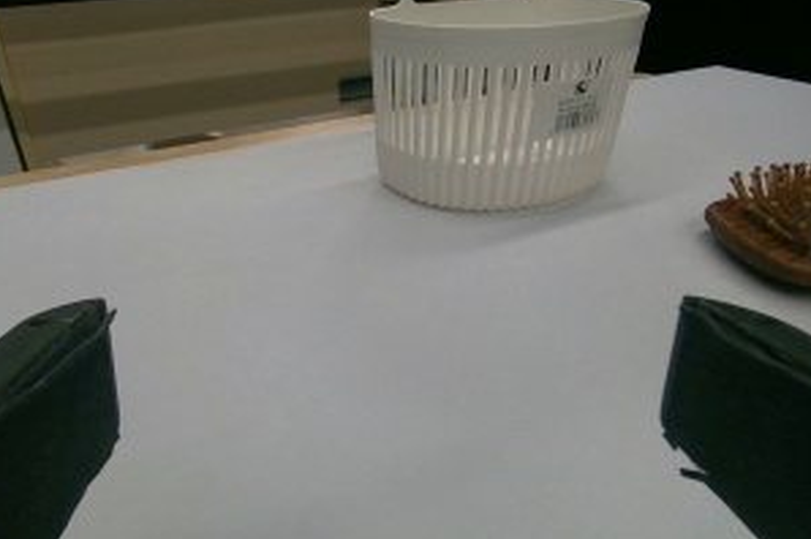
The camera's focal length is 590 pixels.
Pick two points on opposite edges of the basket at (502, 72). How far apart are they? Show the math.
Physical size ≈ 14.3 cm
Opposite edges: (374, 55), (619, 119)
Apparent size = sqrt((619 - 374)^2 + (119 - 55)^2) = 253 px
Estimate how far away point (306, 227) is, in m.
0.336
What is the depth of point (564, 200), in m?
0.348
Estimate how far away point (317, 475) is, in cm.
18.4
